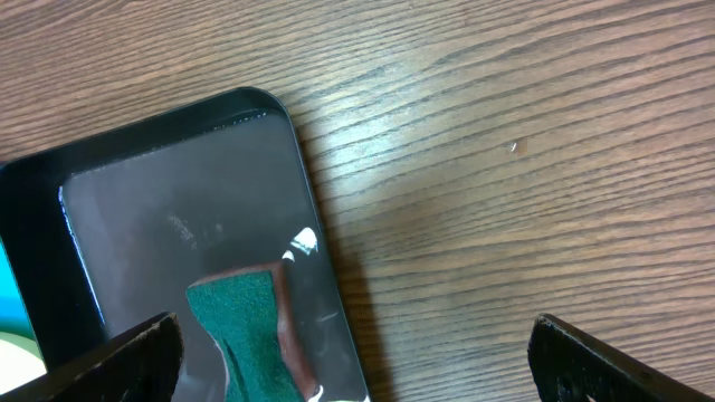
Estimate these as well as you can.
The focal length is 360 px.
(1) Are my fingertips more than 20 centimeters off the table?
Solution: nope
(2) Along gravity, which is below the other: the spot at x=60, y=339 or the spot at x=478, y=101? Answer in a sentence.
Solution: The spot at x=478, y=101 is lower.
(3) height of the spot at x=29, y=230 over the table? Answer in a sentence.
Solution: It's 3.0 centimeters up.
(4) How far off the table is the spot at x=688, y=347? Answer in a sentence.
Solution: Its height is 0.0 centimeters.
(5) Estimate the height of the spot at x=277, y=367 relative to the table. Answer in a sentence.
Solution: Its height is 2.9 centimeters.
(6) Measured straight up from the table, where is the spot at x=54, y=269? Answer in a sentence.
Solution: Its height is 2.3 centimeters.
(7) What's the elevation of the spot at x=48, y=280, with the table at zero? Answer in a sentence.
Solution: It's 2.8 centimeters up.
